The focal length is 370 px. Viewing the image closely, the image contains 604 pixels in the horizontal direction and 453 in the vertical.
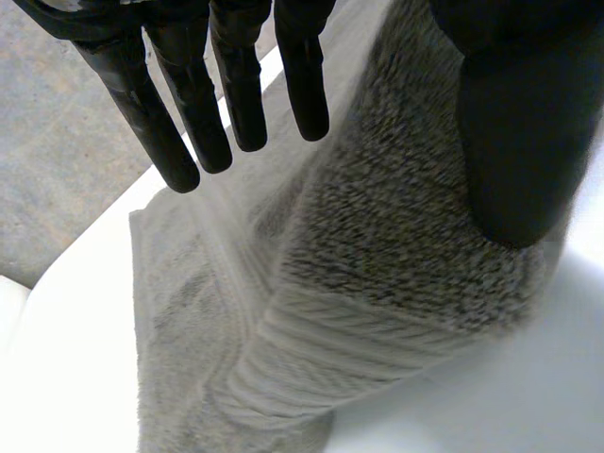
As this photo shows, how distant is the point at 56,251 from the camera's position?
0.530 metres

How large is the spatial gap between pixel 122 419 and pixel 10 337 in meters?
0.306

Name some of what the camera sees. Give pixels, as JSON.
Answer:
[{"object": "towel", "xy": [377, 284]}]

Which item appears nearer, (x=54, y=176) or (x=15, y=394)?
(x=15, y=394)

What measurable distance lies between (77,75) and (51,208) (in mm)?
183

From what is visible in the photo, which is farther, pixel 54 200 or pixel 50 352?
pixel 54 200

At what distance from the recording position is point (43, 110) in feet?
1.500

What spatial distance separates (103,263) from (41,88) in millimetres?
235

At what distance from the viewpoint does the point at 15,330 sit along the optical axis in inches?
17.42

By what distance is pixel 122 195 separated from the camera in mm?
527

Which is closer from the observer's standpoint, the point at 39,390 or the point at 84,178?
the point at 39,390

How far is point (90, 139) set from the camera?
49.0cm

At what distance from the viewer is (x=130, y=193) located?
1.665 feet

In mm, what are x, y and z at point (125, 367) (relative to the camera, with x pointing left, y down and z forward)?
(127, 99, 264)

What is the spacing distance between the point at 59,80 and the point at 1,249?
9.63 inches

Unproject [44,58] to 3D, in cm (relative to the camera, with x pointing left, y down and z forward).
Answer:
(30.7, -20.3, 43.7)

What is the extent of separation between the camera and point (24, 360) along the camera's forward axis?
37.4 centimetres

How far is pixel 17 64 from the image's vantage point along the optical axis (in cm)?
42.9
